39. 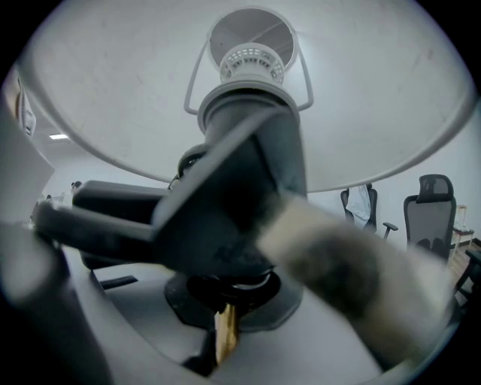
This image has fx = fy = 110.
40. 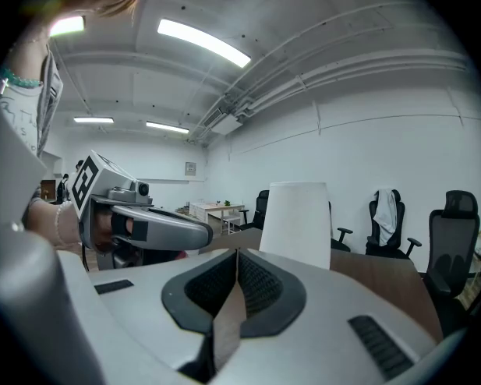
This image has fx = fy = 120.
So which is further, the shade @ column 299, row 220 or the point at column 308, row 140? the point at column 308, row 140
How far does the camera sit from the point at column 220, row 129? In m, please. approx. 3.14 metres
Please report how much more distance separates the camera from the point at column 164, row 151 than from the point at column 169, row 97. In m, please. approx. 1.78 metres
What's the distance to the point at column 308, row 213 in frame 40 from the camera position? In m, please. approx. 0.17 metres
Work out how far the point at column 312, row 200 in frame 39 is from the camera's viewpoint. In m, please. approx. 1.56 metres
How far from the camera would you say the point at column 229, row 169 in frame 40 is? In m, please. approx. 3.68 metres
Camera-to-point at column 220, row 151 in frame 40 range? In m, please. approx. 4.18 metres
